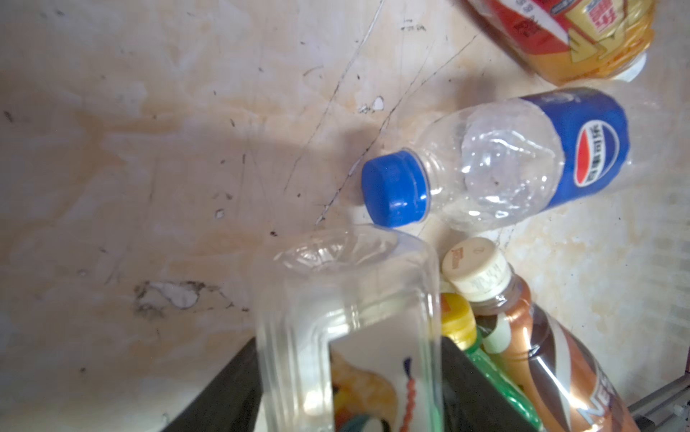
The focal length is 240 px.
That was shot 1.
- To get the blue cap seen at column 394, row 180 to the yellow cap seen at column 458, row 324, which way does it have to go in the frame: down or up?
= down
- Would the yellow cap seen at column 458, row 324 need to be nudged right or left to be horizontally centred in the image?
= left
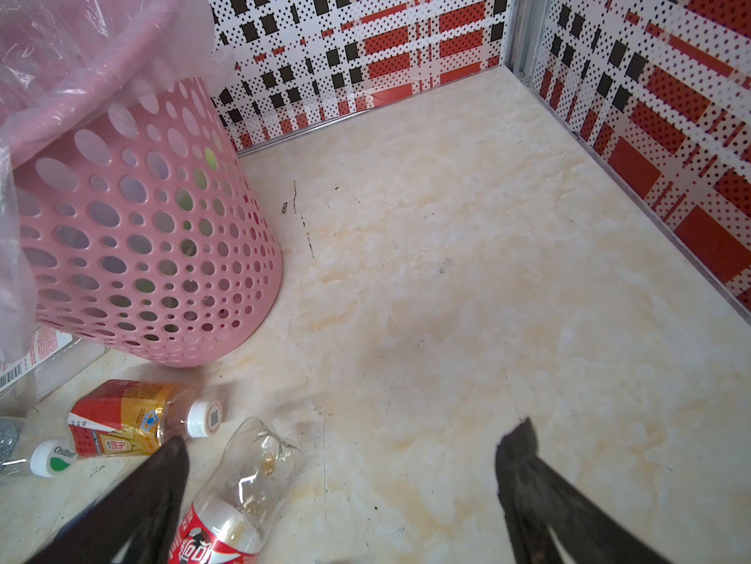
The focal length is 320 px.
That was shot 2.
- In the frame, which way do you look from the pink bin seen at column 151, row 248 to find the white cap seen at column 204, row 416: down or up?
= down
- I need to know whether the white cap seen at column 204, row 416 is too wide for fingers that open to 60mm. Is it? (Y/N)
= N.
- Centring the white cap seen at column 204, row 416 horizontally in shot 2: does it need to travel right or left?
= right
